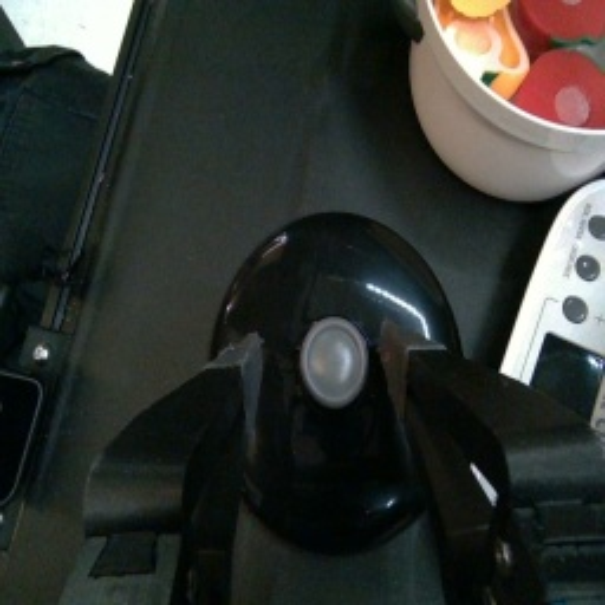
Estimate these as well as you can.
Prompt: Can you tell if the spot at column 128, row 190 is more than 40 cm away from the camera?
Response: no

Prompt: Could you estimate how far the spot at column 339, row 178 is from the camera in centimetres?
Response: 21.6

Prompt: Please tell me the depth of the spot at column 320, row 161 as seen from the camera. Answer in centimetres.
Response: 22.0

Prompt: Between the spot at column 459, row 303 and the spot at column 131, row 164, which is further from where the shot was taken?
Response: spot at column 131, row 164

